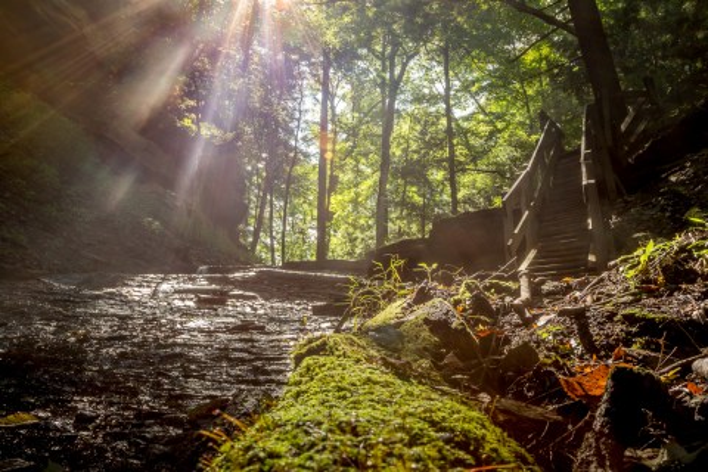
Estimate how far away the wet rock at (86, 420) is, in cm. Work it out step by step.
Endpoints: (74, 419), (98, 419)
Physical size ~ 16.0 cm
Size in pixels = 98 - 74 = 24 px
Focal length ~ 410 px
Distance from the camera = focal length * physical size / size in pixels = 410 * 16.0 / 24 = 273.3 cm
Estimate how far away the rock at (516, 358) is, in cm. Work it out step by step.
Endpoints: (499, 369), (536, 351)
Physical size ~ 26.4 cm
Size in pixels = sqrt((536 - 499)**2 + (369 - 351)**2) = 41 px
Distance from the camera = focal length * physical size / size in pixels = 410 * 26.4 / 41 = 264.0 cm
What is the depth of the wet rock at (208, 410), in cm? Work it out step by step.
Endpoints: (187, 417), (229, 400)
Physical size ~ 31.5 cm
Size in pixels = sqrt((229 - 187)**2 + (417 - 400)**2) = 45 px
Distance from the camera = focal length * physical size / size in pixels = 410 * 31.5 / 45 = 287.0 cm
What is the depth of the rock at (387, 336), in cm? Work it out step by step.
Endpoints: (368, 330), (402, 346)
Physical size ~ 27.7 cm
Size in pixels = sqrt((402 - 368)**2 + (346 - 330)**2) = 38 px
Distance from the camera = focal length * physical size / size in pixels = 410 * 27.7 / 38 = 298.9 cm
